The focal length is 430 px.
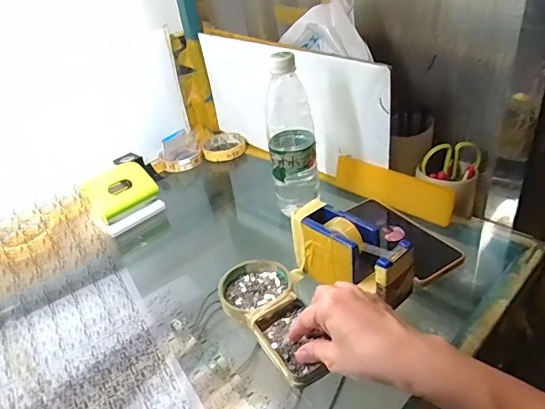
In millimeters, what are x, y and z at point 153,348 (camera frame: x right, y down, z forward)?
(-129, 156, 461)

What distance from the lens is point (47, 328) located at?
509 mm

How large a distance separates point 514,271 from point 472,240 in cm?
11.3

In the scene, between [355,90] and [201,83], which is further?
[201,83]

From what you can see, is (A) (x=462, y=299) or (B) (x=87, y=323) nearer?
(B) (x=87, y=323)

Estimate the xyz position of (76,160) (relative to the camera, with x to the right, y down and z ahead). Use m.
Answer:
(-0.383, -0.087, 0.836)

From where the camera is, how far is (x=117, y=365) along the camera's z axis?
1.469ft

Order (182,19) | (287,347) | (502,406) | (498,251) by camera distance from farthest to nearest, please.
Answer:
(182,19), (498,251), (287,347), (502,406)

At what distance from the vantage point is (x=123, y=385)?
42.6cm

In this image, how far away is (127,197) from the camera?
0.673m

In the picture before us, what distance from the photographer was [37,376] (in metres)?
0.452

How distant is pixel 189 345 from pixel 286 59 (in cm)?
35.0

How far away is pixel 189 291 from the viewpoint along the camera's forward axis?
21.07 inches

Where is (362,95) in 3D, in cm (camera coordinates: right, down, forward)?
(12.3, -14.9, 59.1)

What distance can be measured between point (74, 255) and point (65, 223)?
0.183 ft

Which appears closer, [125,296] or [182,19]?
[125,296]

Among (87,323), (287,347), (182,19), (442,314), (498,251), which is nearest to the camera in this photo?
(287,347)

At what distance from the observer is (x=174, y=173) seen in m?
0.819

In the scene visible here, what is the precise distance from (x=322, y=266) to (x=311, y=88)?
306mm

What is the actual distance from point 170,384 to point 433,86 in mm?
558

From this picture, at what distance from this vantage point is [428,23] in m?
0.620

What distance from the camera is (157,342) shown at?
46.8 centimetres

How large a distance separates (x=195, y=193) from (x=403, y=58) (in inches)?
20.28
